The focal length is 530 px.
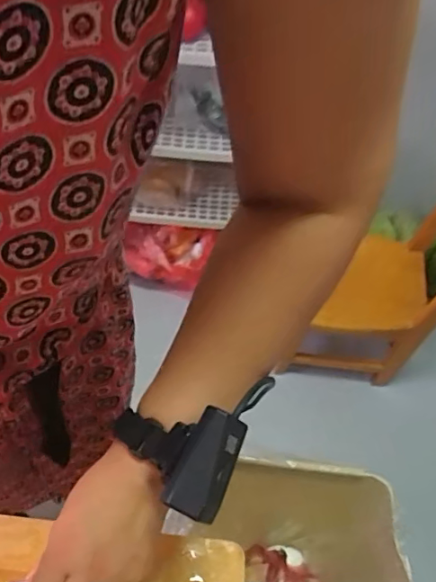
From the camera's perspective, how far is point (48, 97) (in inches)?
9.26

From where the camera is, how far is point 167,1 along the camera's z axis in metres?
0.247

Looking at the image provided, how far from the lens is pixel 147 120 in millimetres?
295

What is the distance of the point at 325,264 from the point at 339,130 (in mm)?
78

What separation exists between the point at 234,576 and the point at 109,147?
322mm

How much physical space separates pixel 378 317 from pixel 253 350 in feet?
4.103

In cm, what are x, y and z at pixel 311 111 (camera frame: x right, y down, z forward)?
(4.3, -8.2, 32.1)

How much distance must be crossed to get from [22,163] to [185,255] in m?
1.382

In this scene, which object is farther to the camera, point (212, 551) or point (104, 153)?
point (212, 551)

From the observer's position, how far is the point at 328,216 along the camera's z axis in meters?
0.361

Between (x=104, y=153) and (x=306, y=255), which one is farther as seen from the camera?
(x=306, y=255)

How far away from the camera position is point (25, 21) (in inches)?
8.51

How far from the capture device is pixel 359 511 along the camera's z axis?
744 mm

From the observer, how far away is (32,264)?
11.07 inches

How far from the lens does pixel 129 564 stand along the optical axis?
32.1cm

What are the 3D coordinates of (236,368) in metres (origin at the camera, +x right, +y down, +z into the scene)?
(0.012, 0.054, 0.359)

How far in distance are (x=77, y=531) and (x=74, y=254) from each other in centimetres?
18.0

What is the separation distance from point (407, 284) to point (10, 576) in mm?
1353

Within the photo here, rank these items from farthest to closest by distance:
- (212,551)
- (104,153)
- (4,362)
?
(212,551) > (4,362) > (104,153)

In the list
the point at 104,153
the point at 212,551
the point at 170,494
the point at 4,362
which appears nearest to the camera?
the point at 104,153

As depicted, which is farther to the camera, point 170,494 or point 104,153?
point 170,494

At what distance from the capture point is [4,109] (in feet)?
0.754

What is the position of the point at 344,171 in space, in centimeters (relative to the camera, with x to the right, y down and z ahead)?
(6.6, -5.8, 34.5)
